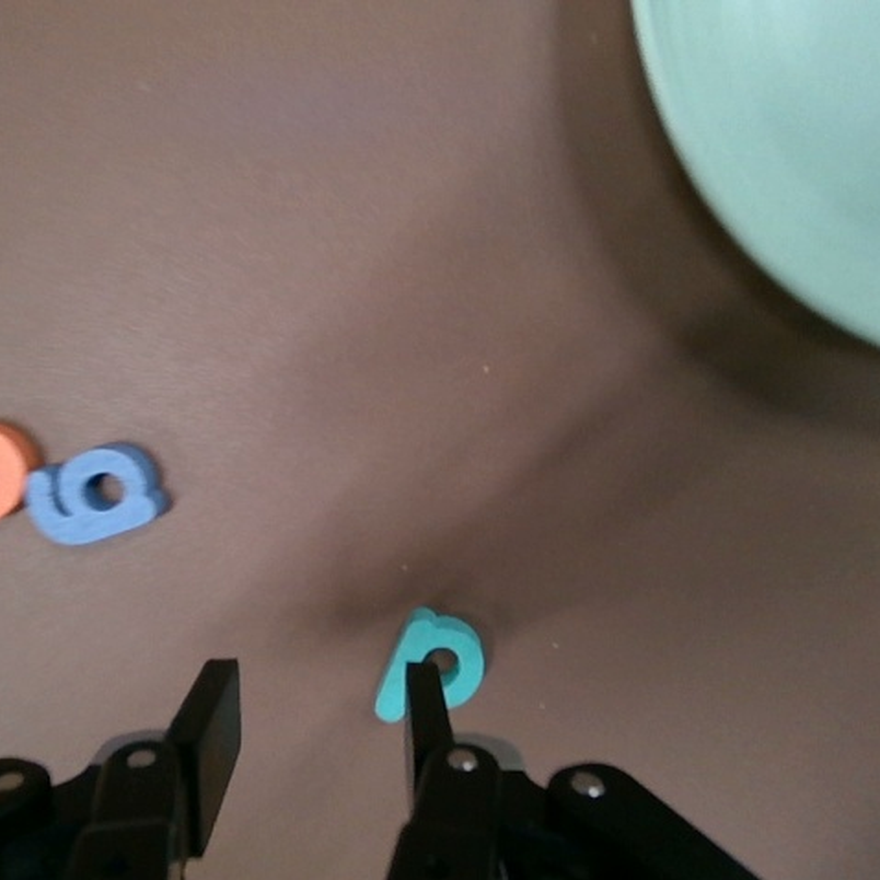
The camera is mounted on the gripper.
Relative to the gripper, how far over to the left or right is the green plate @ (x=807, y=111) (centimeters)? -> Best guess: 11.7 centimeters to the right.
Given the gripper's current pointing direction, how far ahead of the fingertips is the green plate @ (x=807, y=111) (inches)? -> 0.9 inches along the approach axis.
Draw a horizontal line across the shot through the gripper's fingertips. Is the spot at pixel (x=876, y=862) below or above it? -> The spot at pixel (x=876, y=862) appears below the gripper's fingertips in the shot.
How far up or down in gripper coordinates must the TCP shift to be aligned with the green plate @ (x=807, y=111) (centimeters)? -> Move the gripper 13.9 centimeters up.
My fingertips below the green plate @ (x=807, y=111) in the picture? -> Yes.
